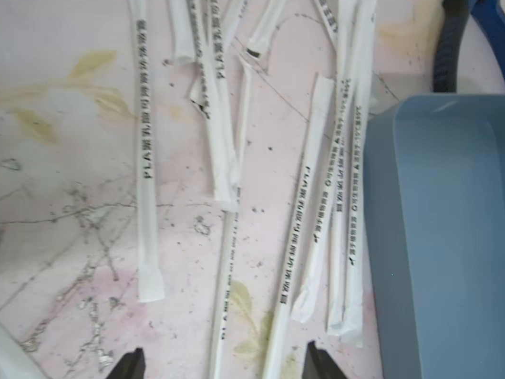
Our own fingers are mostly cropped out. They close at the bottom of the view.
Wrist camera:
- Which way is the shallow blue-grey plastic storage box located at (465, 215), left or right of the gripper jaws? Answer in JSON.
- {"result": "right"}
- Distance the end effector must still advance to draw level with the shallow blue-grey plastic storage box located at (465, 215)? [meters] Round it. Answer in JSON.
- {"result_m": 0.18}
